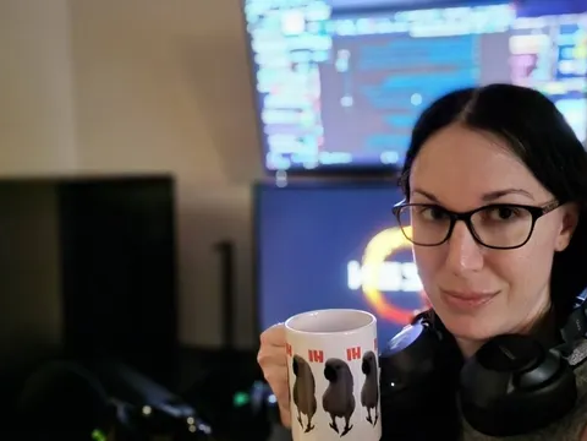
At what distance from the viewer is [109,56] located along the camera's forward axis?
2209 mm

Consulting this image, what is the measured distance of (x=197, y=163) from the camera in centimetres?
215

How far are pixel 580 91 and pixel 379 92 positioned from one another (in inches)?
17.2

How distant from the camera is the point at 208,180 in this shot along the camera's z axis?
2.14m

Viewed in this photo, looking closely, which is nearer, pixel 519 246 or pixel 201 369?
pixel 519 246

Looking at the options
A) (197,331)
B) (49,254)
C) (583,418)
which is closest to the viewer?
(583,418)

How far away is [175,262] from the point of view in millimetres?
1997

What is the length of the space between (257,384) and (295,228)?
0.36 m

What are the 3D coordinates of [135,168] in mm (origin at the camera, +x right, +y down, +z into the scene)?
(-440, -144, 2219)

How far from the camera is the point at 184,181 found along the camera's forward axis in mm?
2170

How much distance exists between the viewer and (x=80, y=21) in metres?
2.24

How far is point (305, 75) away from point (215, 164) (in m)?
0.40

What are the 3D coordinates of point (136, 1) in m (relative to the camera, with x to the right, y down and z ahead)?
(-0.42, -0.59, 2.15)

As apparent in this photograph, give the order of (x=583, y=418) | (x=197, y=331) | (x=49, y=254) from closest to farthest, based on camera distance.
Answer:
(x=583, y=418) < (x=49, y=254) < (x=197, y=331)

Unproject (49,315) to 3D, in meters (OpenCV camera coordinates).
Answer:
(-0.57, 0.22, 1.85)

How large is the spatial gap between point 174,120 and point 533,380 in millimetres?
1605

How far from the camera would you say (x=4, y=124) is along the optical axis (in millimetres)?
2085

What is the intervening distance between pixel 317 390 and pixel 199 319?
1554 mm

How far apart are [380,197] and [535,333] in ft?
3.17

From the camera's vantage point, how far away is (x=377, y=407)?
2.33 feet

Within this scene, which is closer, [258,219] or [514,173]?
[514,173]

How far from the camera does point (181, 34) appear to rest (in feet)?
6.93
